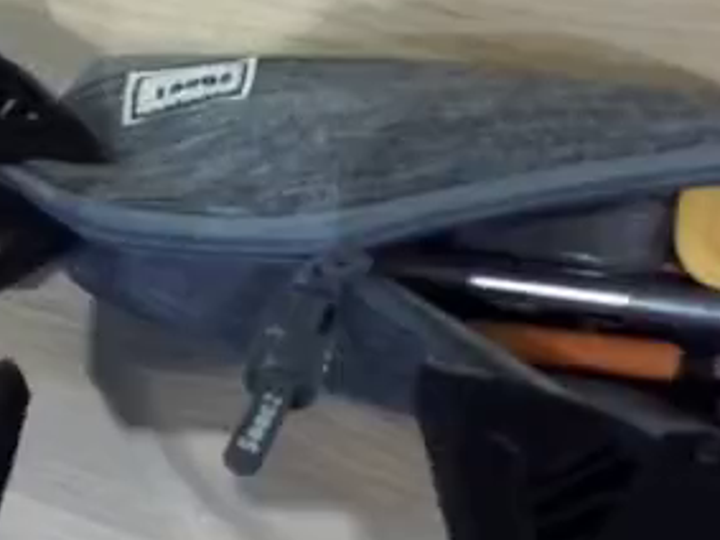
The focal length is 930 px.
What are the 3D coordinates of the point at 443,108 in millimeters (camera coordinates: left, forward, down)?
(-18, 219, -36)

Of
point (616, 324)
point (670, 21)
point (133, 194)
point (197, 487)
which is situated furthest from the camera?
point (197, 487)

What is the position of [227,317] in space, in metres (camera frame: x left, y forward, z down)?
(0.035, 0.244, 0.012)

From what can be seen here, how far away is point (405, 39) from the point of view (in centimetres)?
28.9

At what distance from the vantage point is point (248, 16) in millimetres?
289

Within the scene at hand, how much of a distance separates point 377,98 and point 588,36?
0.297ft

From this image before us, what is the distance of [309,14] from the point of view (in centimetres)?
28.8

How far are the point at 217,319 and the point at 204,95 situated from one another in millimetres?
59

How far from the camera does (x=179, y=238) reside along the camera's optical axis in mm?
209

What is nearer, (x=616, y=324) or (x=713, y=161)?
(x=713, y=161)

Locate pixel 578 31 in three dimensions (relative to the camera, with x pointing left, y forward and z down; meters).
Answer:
(-0.062, 0.287, -0.069)

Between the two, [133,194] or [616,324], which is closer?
[133,194]

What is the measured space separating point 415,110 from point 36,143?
0.093 metres

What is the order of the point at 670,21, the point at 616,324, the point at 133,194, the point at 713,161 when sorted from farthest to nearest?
the point at 670,21 → the point at 616,324 → the point at 133,194 → the point at 713,161

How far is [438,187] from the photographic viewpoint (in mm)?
204

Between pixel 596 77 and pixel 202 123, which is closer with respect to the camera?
pixel 202 123

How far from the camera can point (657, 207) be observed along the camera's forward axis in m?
0.259

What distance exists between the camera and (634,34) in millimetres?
286

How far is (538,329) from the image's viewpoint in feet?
0.860

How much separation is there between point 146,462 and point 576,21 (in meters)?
0.193

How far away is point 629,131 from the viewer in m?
0.205

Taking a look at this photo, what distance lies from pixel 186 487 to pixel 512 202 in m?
0.167

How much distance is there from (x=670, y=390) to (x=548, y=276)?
0.142 ft
